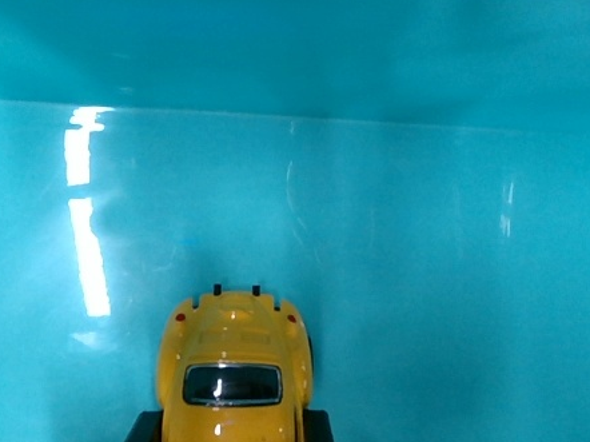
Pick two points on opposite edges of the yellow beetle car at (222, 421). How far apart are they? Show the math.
True size ≈ 3.7 cm
Opposite edges: (163, 421), (302, 421)
Size in the image = 302 − 163 = 139 px
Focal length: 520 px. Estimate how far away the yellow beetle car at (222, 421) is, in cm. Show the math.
Distance = focal length × true size ÷ size in the image = 520 × 3.7 ÷ 139 = 13.8 cm
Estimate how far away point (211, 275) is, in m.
0.18
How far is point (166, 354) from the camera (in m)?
0.15
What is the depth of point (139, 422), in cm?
15.4
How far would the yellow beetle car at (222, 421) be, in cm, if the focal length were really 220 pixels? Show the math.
Distance = focal length × true size ÷ size in the image = 220 × 3.7 ÷ 139 = 5.9 cm
